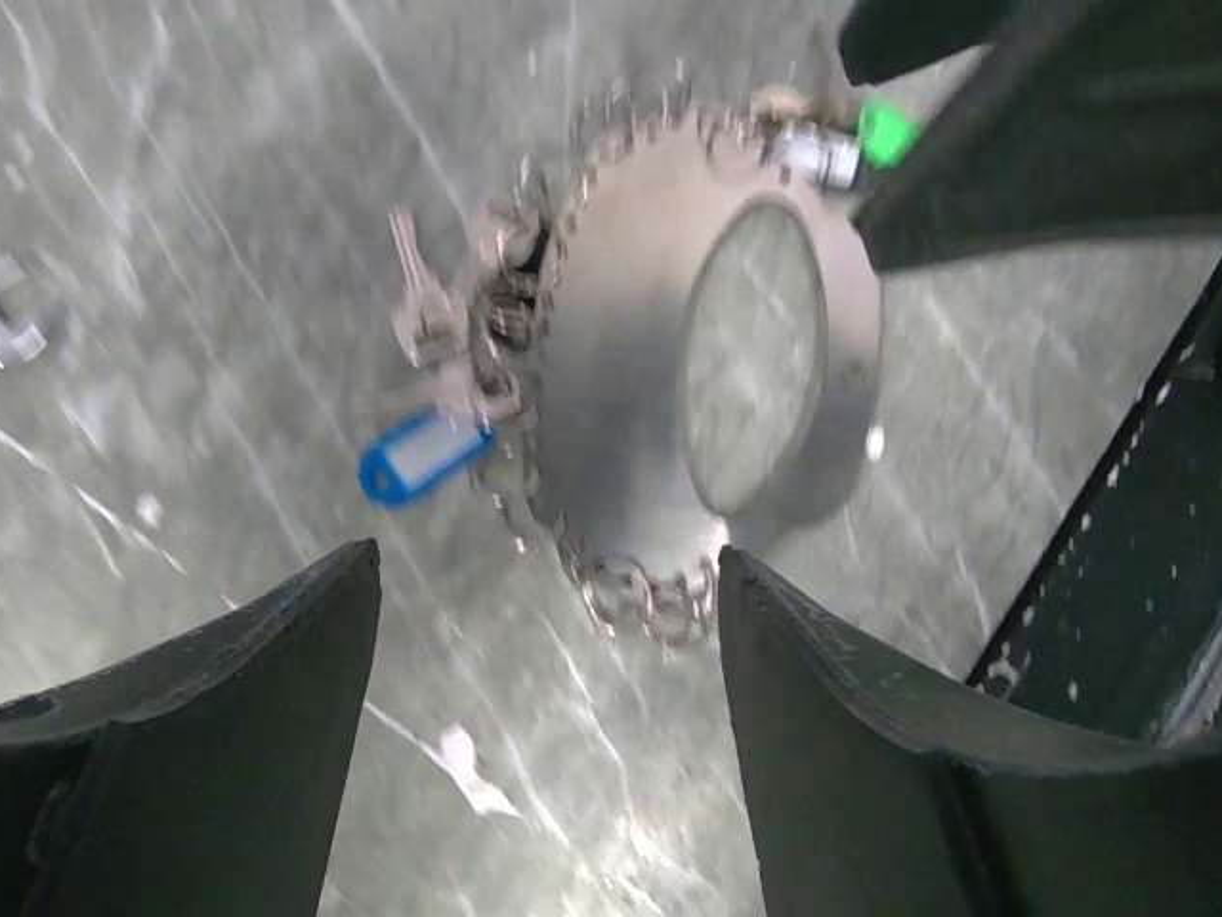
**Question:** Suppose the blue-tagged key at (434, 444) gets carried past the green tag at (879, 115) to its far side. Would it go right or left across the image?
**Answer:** Right.

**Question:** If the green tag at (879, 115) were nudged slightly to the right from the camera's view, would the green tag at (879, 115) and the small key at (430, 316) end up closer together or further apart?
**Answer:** Further apart.

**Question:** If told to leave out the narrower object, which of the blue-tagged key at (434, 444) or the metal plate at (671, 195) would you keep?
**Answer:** The metal plate.

